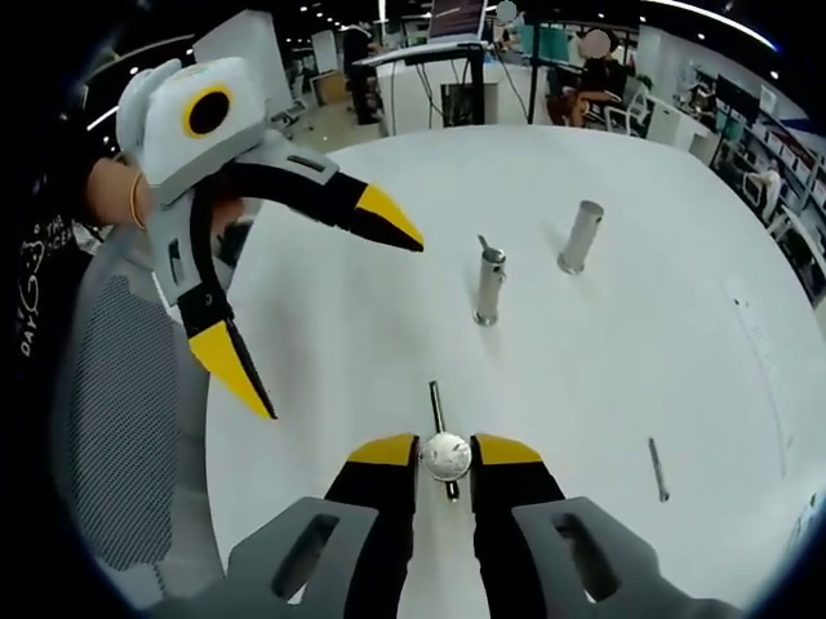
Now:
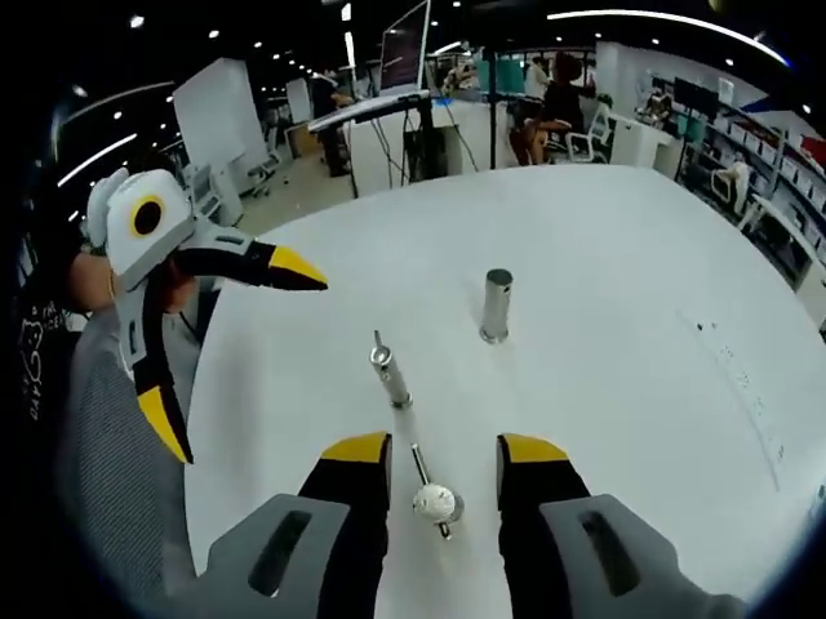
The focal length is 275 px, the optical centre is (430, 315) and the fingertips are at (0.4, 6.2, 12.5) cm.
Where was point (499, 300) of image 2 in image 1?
[589, 230]
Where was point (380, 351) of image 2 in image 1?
[492, 252]
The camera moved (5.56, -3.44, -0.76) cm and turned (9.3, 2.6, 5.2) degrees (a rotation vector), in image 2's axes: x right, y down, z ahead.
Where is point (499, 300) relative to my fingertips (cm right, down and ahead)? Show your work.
Match in image 1: (589, 230)
Lens distortion: too large to triangulate
Depth by eye ≈ 19.7 cm
Right of the camera ≈ 5.1 cm
Down from the camera ≈ -1.1 cm
From the fingertips = (right, down, depth) − fingertips = (5.1, -1.1, 19.7) − (0.4, 6.2, 12.5) = (4.7, -7.3, 7.2) cm
Between the fingers? no
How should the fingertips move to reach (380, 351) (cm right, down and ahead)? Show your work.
Match in image 1: (492, 252)
Lens distortion: small
With the camera's turn undone = (492, 252) rotated by (-9.3, -2.6, -5.2) degrees = (474, 293)
Disparity in x = 474 − 380 = 94 px
Pixels from centre = 474 − 430 = 44 px
Depth = (focal length × move right − pixels from centre × move ahead) ÷ disparity = (275 × 5.56 − 44 × (-0.76)) ÷ 94 = (1529 − (-33.44)) ÷ 94 = 1562.44 ÷ 94 = 16.6 cm
Right of the camera = (x − centre x) × depth ÷ focal length = (380 − 430) × 16.6 ÷ 275 = -3.0 cm
Down from the camera = (y − centre y) × depth ÷ focal length = (351 − 315) × 16.6 ÷ 275 = 2.2 cm
From the fingertips = (right, down, depth) − fingertips = (-3.0, 2.2, 16.6) − (0.4, 6.2, 12.5) = (-3.4, -4.0, 4.1) cm
Between the fingers? no
